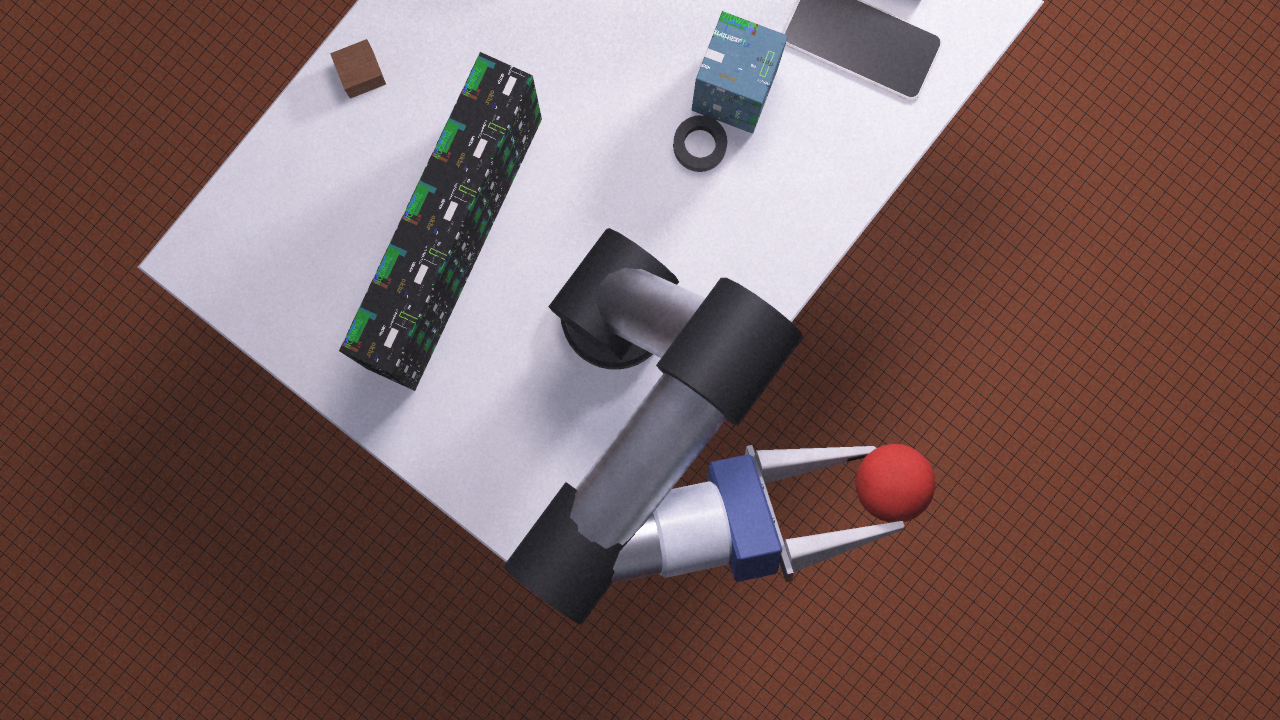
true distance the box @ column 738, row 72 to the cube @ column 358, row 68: 1.3 ft
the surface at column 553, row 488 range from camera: 6.3 ft
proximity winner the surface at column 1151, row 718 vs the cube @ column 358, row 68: the cube @ column 358, row 68
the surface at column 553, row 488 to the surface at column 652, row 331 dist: 1.1 ft
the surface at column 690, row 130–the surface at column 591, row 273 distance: 0.9 ft
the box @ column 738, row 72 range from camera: 6.0 ft
